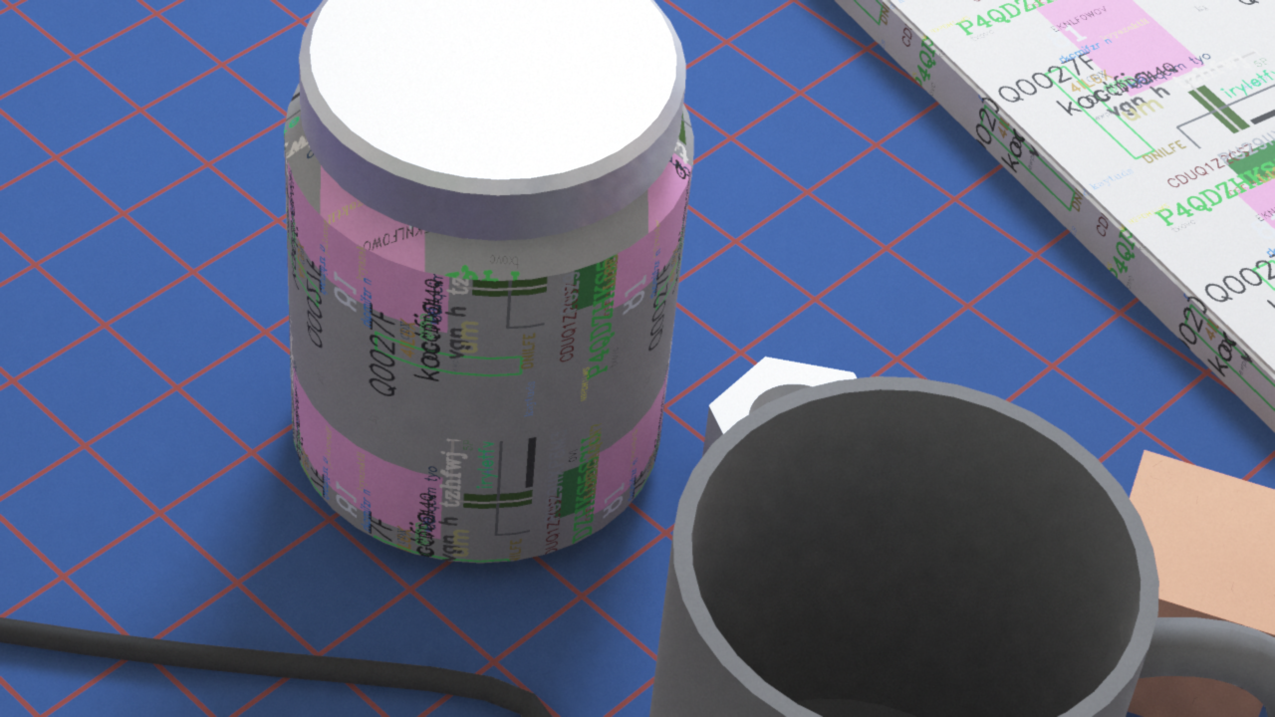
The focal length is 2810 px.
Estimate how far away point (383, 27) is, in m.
0.508
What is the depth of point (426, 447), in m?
0.529
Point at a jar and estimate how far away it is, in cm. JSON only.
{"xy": [484, 265], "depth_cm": 49.4}
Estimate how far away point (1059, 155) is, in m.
0.635
